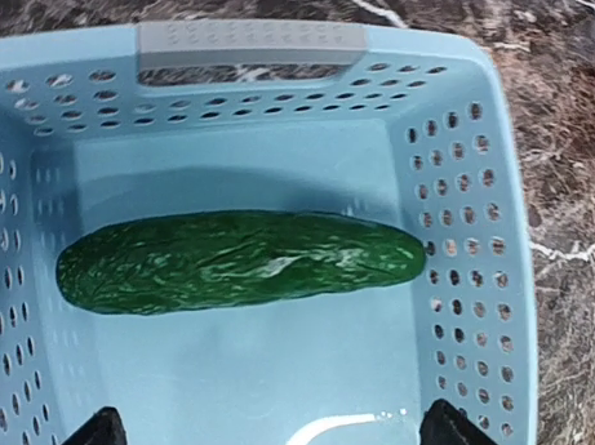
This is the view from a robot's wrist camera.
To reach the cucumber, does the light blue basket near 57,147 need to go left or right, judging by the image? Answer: Right.
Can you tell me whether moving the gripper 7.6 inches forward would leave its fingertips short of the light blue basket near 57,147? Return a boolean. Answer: False
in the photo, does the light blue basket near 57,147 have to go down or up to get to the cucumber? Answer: Down.
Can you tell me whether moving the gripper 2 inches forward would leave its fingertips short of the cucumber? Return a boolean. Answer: True
